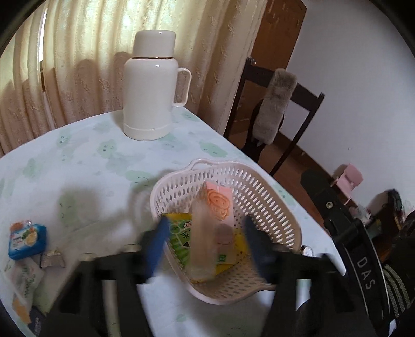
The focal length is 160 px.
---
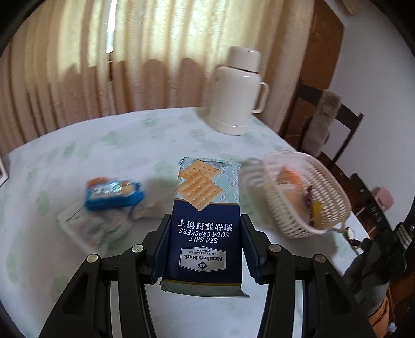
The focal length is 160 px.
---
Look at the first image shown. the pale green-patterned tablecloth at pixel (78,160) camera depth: 25 cm
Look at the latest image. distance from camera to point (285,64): 85 cm
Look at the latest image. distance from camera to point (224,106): 39 cm
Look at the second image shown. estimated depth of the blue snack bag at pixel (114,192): 21 cm
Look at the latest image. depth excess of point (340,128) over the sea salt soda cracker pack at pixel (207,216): 138 cm
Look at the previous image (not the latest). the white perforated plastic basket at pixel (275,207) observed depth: 21 cm
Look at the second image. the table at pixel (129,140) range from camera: 35 cm
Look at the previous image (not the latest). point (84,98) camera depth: 58 cm
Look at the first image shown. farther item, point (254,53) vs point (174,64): point (254,53)
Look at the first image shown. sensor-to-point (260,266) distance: 7 cm
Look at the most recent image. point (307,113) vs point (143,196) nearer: point (143,196)
